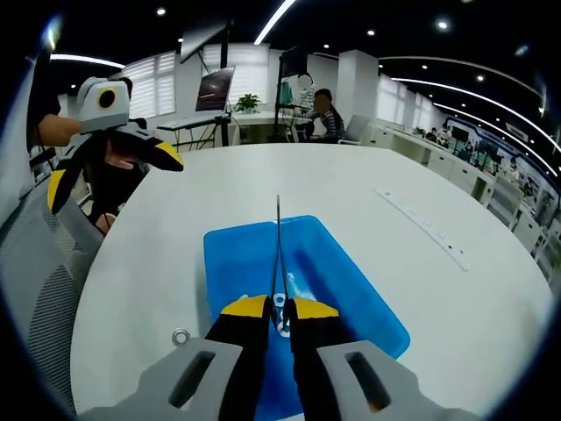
Of the surface at (172, 72) and the surface at (332, 179), which one is farther from the camera? Answer: The surface at (172, 72).
What is the direct line distance between the surface at (308, 141) and the surface at (153, 237)? (Unit: meters) Answer: My estimate is 2.23 m.
Tell me how far into the scene the surface at (341, 60) sits, measured from the camera. (Unit: meters) Answer: I'd estimate 3.01 m.
distance camera the surface at (380, 83)
(Unit: meters) Answer: I'd estimate 3.52 m.
